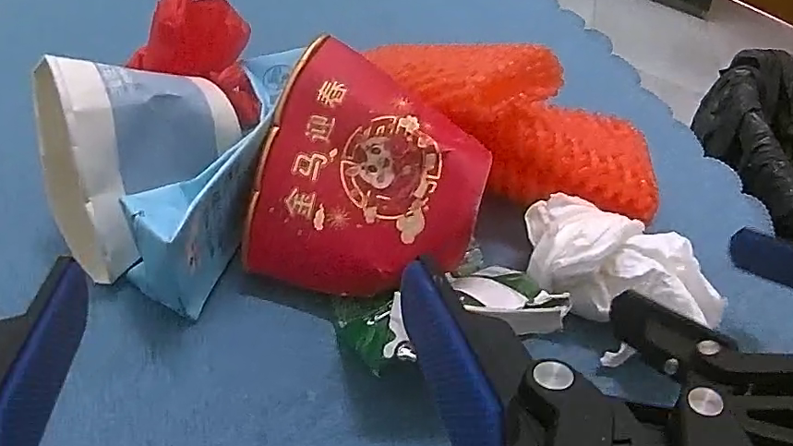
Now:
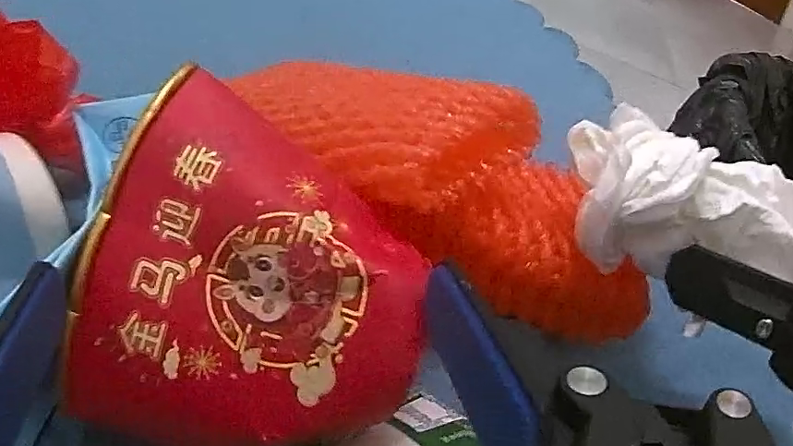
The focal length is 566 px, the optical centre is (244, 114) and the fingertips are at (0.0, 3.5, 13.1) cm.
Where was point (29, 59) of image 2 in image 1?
[218, 22]
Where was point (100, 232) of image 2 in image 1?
[272, 137]
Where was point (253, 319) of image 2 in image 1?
[371, 187]
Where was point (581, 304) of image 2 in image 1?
[607, 193]
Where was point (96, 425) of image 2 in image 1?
[263, 272]
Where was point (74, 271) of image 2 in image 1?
[257, 163]
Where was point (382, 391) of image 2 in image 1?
[455, 231]
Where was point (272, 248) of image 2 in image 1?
[380, 138]
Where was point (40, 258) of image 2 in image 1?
[221, 153]
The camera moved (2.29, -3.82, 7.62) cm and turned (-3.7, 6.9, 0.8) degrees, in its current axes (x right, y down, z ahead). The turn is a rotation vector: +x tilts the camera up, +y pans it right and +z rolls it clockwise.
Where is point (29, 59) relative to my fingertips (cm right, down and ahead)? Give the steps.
Same point in image 1: (218, 22)
Lens distortion: too large to triangulate
Estimated depth ≈ 15.2 cm
Right of the camera ≈ -6.1 cm
Down from the camera ≈ -1.6 cm
From the fingertips = (right, down, depth) − fingertips = (-6.1, -1.6, 15.2) − (0.0, 3.5, 13.1) = (-6.1, -5.1, 2.1) cm
Between the fingers? no
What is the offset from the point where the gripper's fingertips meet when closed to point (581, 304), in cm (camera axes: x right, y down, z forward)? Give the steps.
Same point in image 1: (607, 193)
Lens distortion: too large to triangulate
Estimated depth ≈ 13.6 cm
Right of the camera ≈ 9.7 cm
Down from the camera ≈ 5.5 cm
From the fingertips = (right, down, depth) − fingertips = (9.7, 5.5, 13.6) − (0.0, 3.5, 13.1) = (9.7, 2.0, 0.5) cm
Between the fingers? no
